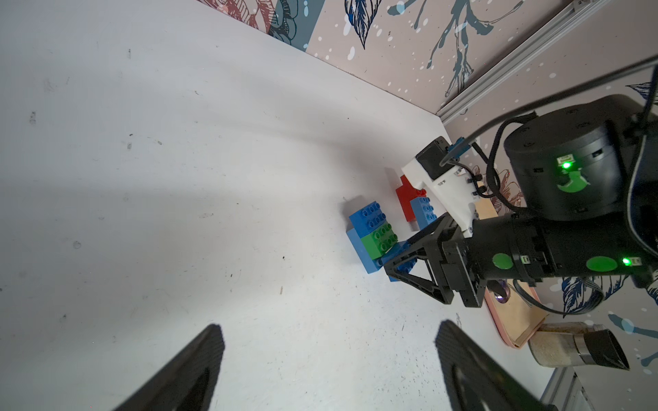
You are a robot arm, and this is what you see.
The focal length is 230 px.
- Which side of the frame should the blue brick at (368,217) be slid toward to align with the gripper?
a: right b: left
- b
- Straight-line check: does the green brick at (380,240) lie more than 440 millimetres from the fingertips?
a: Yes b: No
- b
